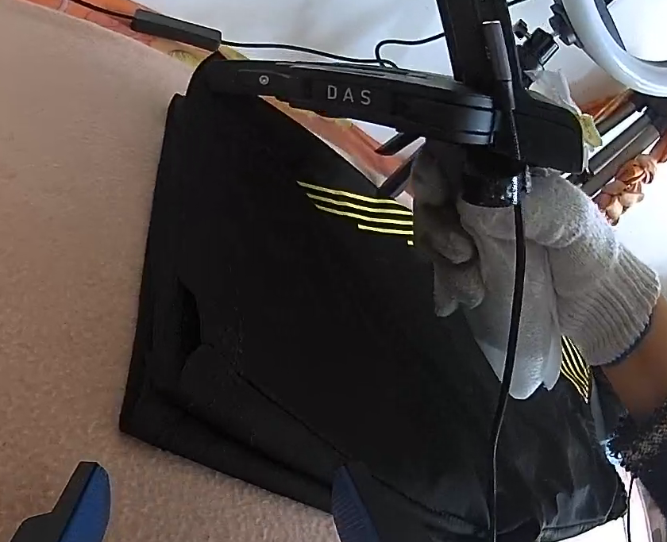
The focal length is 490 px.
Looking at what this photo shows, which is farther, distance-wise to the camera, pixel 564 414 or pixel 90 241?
pixel 564 414

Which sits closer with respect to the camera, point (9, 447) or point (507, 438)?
point (9, 447)

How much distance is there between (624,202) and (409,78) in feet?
1.307

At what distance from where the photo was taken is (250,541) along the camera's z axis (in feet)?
0.420

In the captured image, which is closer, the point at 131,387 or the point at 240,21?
the point at 131,387

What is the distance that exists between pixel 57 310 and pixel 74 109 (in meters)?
0.113

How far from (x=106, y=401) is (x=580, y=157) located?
18.4 cm

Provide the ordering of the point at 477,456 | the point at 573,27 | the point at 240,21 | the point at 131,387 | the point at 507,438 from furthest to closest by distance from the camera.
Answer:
the point at 240,21, the point at 573,27, the point at 507,438, the point at 477,456, the point at 131,387

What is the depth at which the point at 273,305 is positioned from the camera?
189mm

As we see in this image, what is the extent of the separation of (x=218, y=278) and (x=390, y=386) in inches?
3.53

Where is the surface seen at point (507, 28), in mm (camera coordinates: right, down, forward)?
(72, -95, 165)

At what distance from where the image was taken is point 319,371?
0.184 meters

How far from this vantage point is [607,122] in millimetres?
458

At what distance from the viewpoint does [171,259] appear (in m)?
0.169

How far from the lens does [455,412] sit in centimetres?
23.8

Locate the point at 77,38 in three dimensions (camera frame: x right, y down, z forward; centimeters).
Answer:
(-13.8, -14.2, 23.1)

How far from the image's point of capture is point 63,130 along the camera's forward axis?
0.178m

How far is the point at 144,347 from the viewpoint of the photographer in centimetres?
14.2

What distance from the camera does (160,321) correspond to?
0.148 metres

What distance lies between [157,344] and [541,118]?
6.25 inches

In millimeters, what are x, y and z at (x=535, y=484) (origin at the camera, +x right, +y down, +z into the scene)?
(129, 121, 257)

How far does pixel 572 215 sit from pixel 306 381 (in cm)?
12.9

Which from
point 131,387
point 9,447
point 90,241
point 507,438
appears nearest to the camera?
point 9,447
